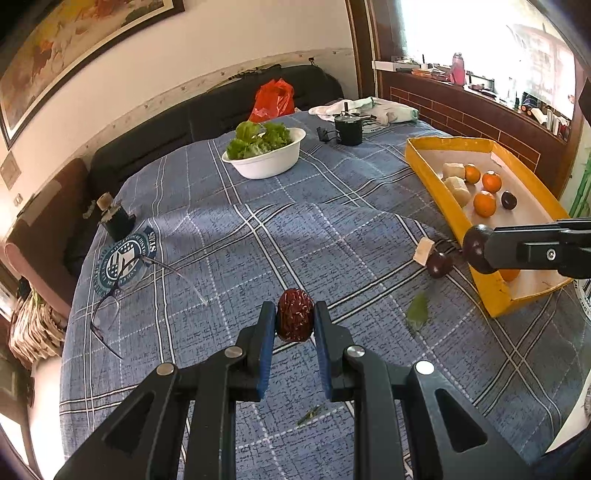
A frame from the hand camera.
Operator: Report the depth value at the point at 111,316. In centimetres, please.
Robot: About 23.5 centimetres from the camera.
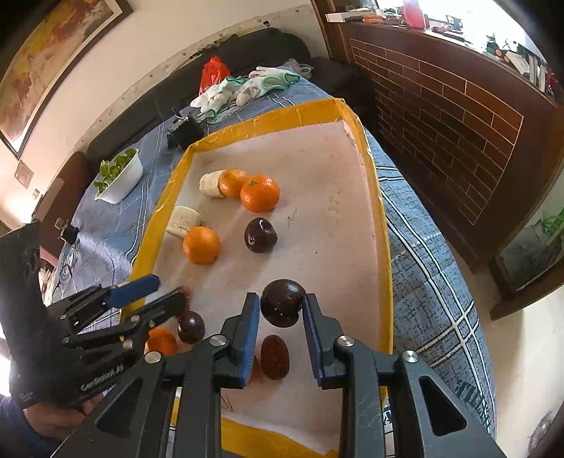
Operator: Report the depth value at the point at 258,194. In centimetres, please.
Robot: About 19.1 centimetres from the camera.
